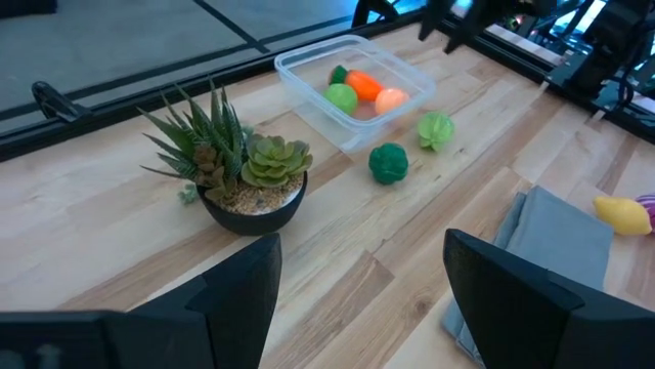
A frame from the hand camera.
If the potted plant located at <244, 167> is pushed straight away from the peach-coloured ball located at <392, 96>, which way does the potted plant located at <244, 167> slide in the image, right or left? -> left
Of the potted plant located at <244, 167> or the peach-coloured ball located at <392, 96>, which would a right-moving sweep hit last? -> the peach-coloured ball
